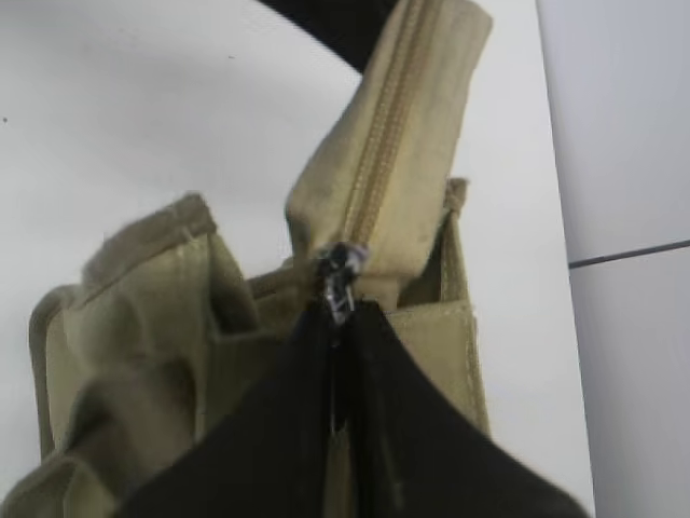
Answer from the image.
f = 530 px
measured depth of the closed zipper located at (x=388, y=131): 4.4 in
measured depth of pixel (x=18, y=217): 11.2 in
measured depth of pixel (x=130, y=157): 12.4 in
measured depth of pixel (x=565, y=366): 16.9 in
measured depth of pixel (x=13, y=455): 10.2 in
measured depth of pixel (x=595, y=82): 19.0 in
